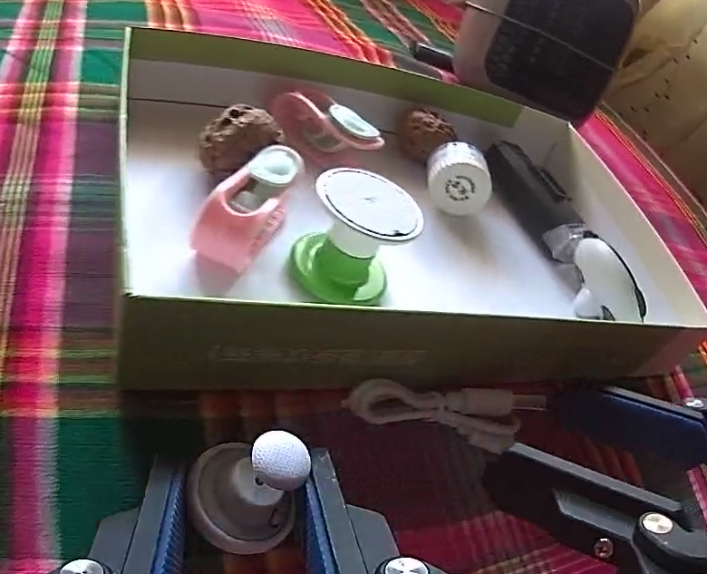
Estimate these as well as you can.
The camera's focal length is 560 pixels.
### Looking at this photo, what's the depth of pixel [668, 376] in mm?
237 millimetres

### Depth comparison between pixel [572, 245] and pixel [138, 76]: which is farther?
pixel [572, 245]

### Which has the larger distance to the camera, pixel [556, 382] or pixel [682, 319]?
pixel [682, 319]

### Distance, pixel [598, 273] to pixel [138, 76] in mm?
205 millimetres

### Pixel [327, 403] vs pixel [598, 273], which is nearer the lens?
pixel [327, 403]

### Pixel [572, 245] from pixel [556, 382], distance in mm?
73 millimetres

### Pixel [682, 319] and pixel [668, 376]: distance in mm?
28 millimetres

